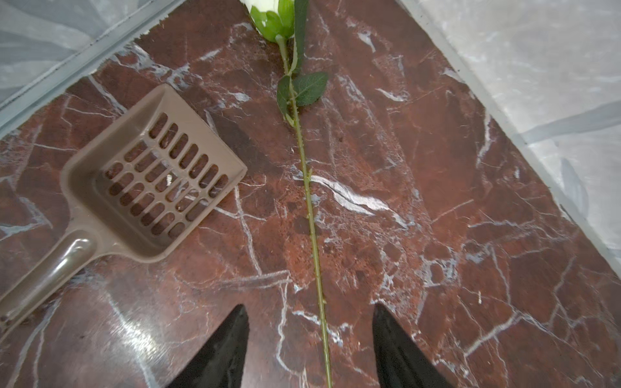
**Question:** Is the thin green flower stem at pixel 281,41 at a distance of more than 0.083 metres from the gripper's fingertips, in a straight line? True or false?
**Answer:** True

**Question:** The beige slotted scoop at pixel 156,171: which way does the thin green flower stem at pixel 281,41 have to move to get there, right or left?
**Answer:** Left

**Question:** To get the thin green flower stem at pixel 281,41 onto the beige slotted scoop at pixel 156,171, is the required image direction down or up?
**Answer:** Down

